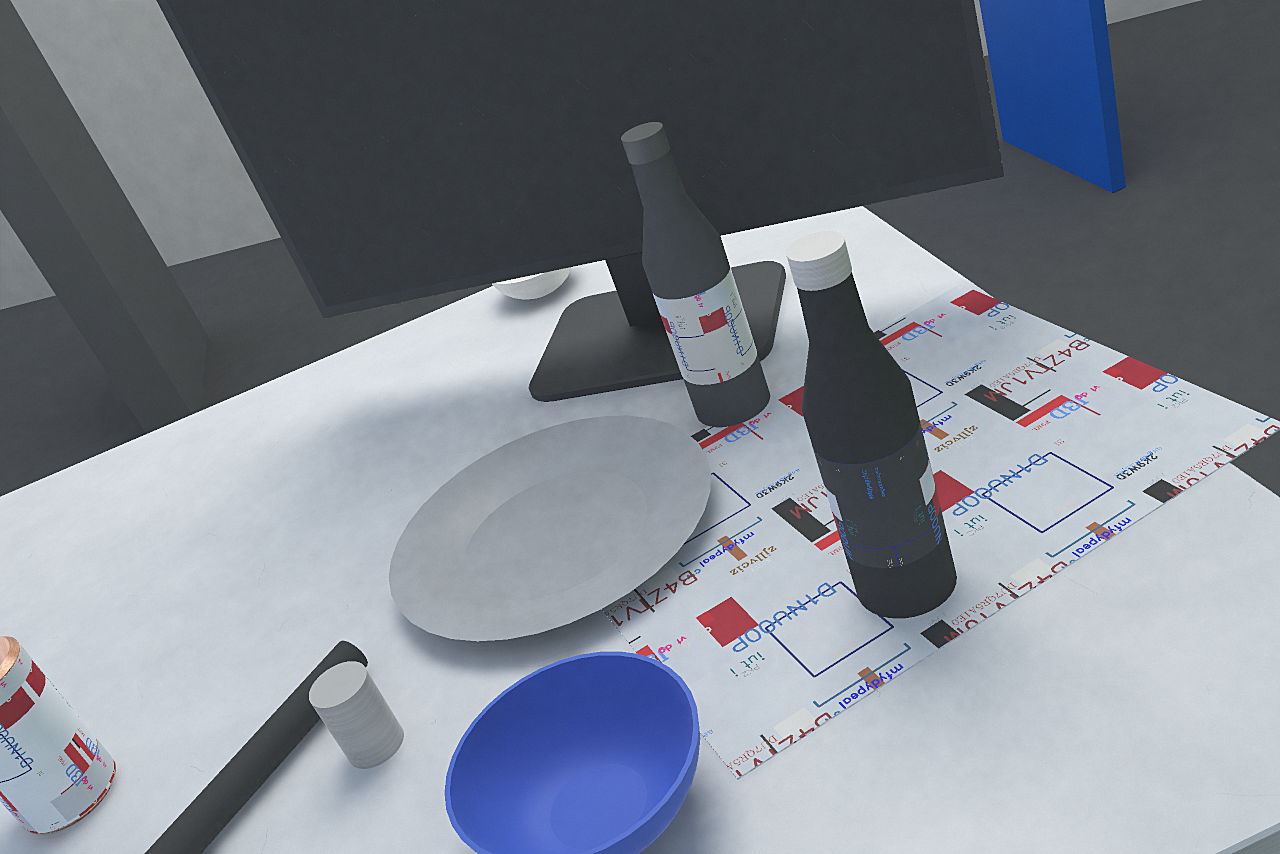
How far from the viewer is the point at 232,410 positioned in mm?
1250

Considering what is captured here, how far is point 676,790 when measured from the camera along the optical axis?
59.7 centimetres

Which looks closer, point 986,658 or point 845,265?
point 845,265

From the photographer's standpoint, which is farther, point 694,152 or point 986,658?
point 694,152

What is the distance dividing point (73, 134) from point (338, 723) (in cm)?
279.9

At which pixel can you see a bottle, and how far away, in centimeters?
[694, 289], 86.9 centimeters

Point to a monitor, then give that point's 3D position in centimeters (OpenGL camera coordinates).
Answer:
(535, 123), at (-8.5, 24.6, -98.9)

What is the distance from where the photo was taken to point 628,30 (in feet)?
3.051

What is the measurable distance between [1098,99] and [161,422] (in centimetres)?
226.4

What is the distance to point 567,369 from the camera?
3.513 feet

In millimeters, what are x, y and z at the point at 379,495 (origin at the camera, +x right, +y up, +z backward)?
(-217, -57, -1016)

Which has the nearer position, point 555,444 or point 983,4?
point 555,444

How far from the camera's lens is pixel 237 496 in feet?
3.591

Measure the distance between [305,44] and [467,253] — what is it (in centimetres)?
21.5

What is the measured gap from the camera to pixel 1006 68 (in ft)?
9.023

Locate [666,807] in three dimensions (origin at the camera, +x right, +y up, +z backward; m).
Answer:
(0.013, -0.185, -0.594)

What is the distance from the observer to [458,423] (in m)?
1.075

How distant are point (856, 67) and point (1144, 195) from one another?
5.973ft

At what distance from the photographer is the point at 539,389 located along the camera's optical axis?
41.62 inches
